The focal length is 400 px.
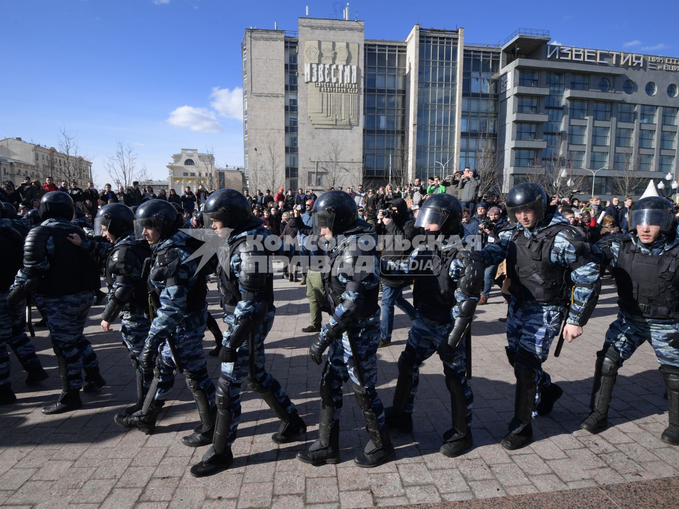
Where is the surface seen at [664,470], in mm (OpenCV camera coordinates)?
(2536, 1691, 3178)

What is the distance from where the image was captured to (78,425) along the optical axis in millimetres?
3837

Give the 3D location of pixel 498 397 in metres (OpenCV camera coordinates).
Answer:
(1.73, 1.57, 4.39)

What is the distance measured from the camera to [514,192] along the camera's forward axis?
3753 mm

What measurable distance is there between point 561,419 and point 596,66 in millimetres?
57110

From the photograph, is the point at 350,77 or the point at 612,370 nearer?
the point at 612,370

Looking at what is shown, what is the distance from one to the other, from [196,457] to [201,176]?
6648 centimetres

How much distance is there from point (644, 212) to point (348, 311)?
9.28ft

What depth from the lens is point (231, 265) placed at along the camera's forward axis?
3.09 meters

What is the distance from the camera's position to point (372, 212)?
1056 cm

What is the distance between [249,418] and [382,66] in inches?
1999

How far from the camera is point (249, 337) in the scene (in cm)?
316

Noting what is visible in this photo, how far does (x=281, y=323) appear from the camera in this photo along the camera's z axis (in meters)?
7.48

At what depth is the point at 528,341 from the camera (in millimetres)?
3560

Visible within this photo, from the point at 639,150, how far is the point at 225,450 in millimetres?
60475

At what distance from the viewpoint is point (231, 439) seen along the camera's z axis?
10.5 feet

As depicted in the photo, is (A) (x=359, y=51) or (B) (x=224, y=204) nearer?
(B) (x=224, y=204)

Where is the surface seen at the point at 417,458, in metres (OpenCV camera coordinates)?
(0.64, 1.70, 3.33)

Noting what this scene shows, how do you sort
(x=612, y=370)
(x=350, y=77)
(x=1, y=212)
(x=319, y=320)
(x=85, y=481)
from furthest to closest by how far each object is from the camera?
(x=350, y=77) → (x=319, y=320) → (x=1, y=212) → (x=612, y=370) → (x=85, y=481)

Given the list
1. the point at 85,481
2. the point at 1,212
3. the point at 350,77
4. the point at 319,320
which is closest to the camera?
the point at 85,481

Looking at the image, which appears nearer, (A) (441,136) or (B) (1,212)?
(B) (1,212)

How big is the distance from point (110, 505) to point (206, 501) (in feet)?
2.19

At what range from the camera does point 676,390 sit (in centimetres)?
356
